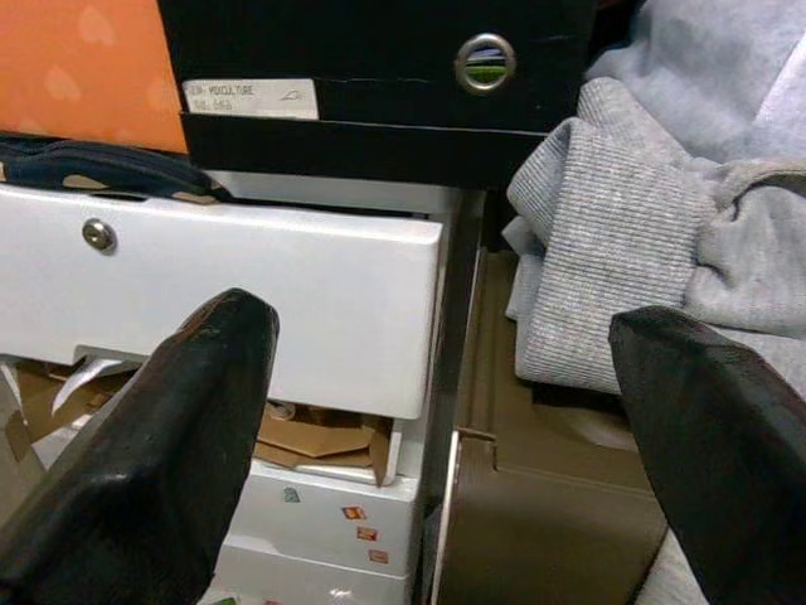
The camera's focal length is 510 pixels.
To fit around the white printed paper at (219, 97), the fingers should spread 1.7 centimetres.
